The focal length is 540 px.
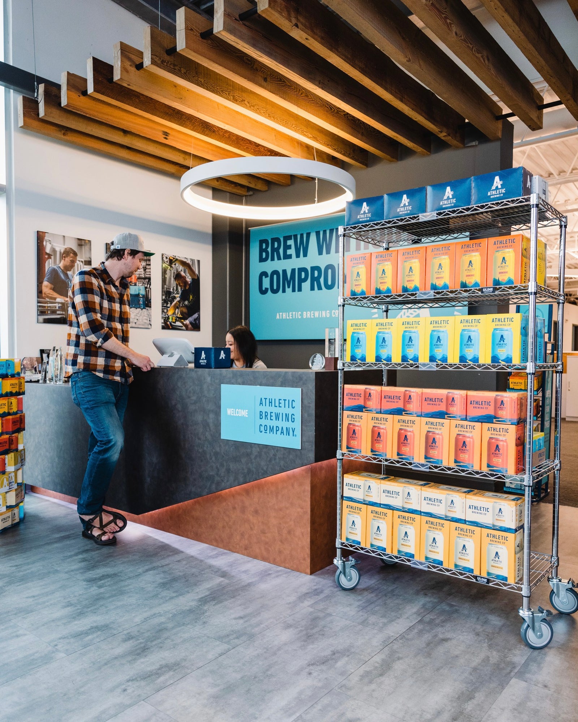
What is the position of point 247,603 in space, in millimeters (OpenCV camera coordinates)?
(-185, 1095, 2432)

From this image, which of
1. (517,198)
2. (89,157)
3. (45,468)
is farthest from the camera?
(89,157)

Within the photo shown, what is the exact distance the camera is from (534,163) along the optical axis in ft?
33.0

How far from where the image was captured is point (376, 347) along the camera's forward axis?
2.65m

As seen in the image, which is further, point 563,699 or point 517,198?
point 517,198

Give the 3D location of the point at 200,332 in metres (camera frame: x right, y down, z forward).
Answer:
(-1.07, -0.34, 6.52)

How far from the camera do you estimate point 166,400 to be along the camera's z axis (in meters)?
3.43

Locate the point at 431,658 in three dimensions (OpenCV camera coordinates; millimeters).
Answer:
(523, 1091, 1976)

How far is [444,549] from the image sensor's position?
94.0 inches

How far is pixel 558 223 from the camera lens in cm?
252

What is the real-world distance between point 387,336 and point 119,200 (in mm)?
4076

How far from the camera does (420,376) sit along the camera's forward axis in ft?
16.6

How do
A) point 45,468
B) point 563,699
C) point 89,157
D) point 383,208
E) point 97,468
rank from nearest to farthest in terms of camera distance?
point 563,699 → point 383,208 → point 97,468 → point 45,468 → point 89,157

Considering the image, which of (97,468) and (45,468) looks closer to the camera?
(97,468)

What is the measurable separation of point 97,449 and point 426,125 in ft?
11.8

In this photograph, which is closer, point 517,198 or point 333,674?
point 333,674

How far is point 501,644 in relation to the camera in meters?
2.09

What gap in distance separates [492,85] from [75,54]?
3.89m

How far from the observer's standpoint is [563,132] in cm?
678

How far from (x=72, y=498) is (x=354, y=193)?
10.4ft

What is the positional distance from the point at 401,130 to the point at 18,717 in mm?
4711

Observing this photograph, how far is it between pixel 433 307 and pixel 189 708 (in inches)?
84.5

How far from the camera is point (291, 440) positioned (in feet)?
9.24
